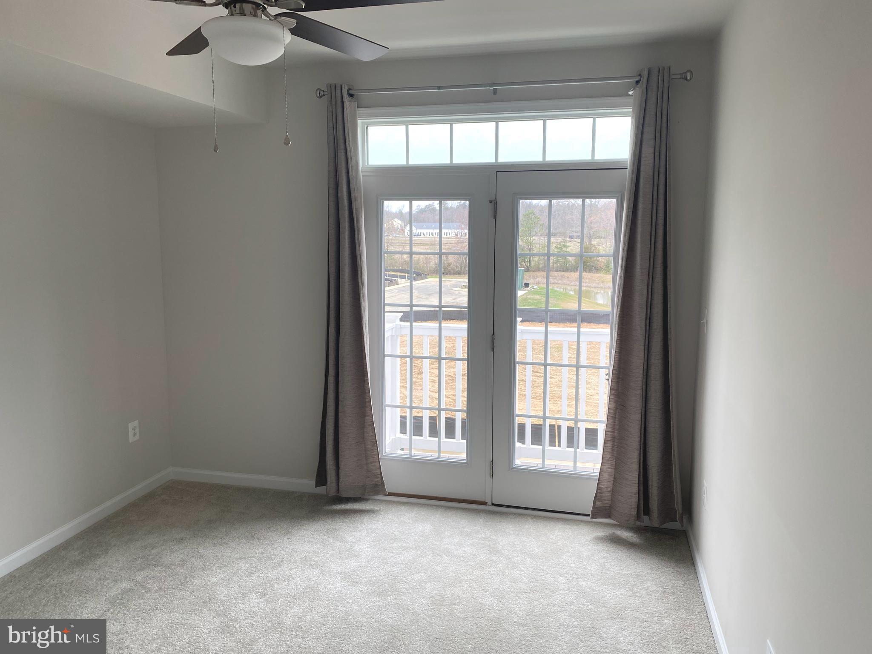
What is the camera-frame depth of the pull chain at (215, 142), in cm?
215.6
